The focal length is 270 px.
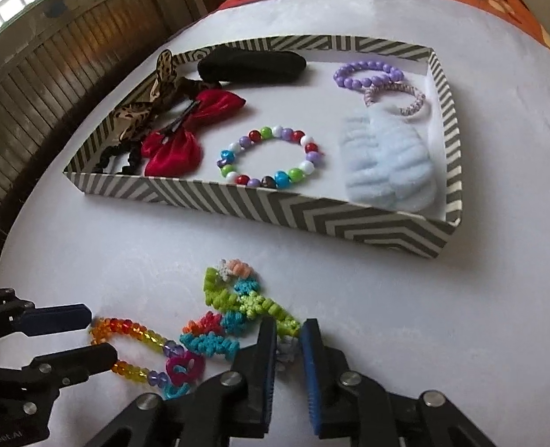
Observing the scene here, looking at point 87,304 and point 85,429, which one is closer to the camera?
point 85,429

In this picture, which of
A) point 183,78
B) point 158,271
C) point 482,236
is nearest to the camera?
point 482,236

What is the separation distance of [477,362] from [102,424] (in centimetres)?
22.7

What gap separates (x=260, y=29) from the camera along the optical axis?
1.057 feet

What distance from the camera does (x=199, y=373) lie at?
0.122 metres

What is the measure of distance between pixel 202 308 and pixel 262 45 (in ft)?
0.957

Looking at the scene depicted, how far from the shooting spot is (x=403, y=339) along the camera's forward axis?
11.2cm

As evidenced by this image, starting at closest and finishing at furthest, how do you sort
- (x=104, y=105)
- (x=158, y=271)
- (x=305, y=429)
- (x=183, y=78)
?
(x=305, y=429) → (x=158, y=271) → (x=183, y=78) → (x=104, y=105)

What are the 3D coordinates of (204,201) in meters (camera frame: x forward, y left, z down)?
(0.162, 0.043, -0.014)

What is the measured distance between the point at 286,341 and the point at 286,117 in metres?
0.175

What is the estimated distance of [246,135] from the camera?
0.660ft

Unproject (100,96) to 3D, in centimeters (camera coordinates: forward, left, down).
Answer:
(46.2, 38.6, -29.6)

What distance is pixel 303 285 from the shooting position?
0.452ft

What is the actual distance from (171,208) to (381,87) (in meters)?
0.208

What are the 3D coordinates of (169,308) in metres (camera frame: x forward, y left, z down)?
(0.147, 0.063, 0.049)

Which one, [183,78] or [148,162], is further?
[183,78]

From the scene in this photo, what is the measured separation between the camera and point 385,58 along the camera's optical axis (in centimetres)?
23.2

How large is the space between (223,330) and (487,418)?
149 millimetres

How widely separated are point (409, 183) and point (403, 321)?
0.223ft

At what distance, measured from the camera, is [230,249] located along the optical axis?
0.521ft

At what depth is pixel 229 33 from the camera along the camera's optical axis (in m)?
0.345

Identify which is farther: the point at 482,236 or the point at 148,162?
the point at 148,162

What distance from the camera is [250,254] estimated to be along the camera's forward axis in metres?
0.154
